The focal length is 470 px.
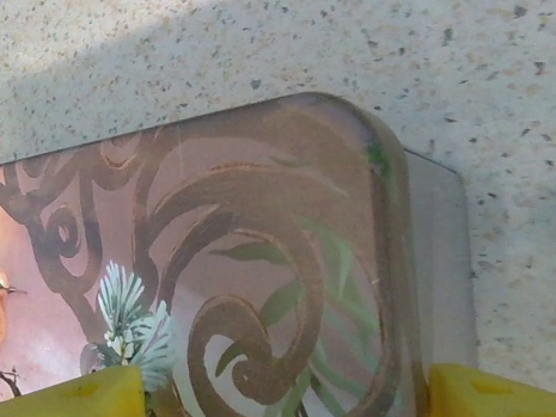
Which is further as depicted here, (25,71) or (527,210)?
(25,71)

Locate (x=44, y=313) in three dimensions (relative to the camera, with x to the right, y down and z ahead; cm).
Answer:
(-5.5, 2.5, 11.0)

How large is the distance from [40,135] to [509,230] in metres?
0.24

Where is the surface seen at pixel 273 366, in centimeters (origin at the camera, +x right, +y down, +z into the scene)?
(-0.1, 2.6, 7.7)

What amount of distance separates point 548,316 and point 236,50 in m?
0.14

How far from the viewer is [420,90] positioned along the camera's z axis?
15.1 cm

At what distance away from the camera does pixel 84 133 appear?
23.8cm

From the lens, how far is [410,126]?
5.98 inches

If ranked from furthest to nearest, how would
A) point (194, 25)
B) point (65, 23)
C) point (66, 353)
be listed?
point (65, 23) > point (194, 25) > point (66, 353)

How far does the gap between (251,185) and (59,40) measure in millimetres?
223

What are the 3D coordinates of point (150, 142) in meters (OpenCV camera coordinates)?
(-0.025, -0.013, 0.092)

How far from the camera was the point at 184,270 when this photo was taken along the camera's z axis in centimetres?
8.6

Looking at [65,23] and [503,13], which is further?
[65,23]

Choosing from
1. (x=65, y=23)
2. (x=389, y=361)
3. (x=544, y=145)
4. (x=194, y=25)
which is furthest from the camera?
(x=65, y=23)

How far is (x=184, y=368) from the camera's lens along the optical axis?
0.09 m

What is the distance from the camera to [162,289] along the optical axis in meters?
0.09

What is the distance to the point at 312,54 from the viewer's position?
0.561ft

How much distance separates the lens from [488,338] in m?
0.14

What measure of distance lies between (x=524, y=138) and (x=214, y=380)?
110 mm

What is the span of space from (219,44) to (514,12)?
0.11 m

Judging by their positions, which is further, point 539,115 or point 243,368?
point 539,115

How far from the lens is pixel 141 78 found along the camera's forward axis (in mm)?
216
